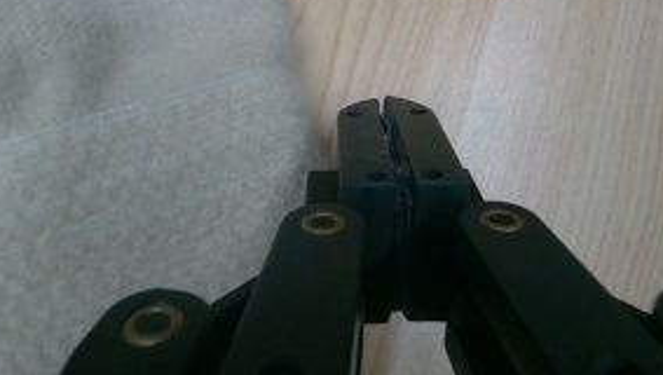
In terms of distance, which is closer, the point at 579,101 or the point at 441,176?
the point at 441,176

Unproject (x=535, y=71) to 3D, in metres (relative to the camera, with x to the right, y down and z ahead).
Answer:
(0.049, -0.028, 0.119)

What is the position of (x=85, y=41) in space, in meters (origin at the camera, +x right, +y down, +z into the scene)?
(-0.050, -0.030, 0.103)

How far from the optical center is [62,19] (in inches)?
4.17

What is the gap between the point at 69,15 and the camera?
0.107m

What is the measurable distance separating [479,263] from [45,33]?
0.285ft

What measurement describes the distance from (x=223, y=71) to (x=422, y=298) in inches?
2.14

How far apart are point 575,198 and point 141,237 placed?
0.308ft

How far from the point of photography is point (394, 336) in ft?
0.359

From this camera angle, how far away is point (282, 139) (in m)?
0.090

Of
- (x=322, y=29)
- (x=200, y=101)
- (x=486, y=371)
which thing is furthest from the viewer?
(x=322, y=29)

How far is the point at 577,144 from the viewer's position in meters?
0.119

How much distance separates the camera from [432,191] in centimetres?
7.8

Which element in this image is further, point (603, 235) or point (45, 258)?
point (603, 235)

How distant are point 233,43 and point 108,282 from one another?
0.049 meters

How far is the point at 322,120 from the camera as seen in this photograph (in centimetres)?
10.8

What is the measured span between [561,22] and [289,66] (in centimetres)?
6.9

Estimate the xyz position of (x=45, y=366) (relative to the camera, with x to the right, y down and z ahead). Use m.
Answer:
(-0.044, 0.028, 0.082)

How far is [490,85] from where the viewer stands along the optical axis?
11.8 cm

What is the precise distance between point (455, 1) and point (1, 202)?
4.00 inches

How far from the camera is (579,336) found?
0.053m

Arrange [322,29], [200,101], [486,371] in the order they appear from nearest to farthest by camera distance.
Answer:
[486,371], [200,101], [322,29]

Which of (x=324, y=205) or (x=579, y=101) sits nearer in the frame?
(x=324, y=205)
